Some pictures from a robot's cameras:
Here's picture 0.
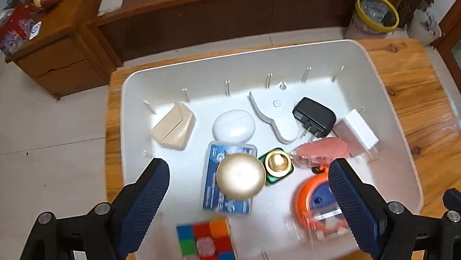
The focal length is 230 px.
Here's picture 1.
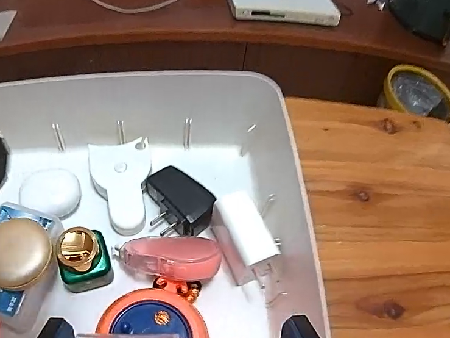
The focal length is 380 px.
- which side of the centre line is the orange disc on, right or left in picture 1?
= left
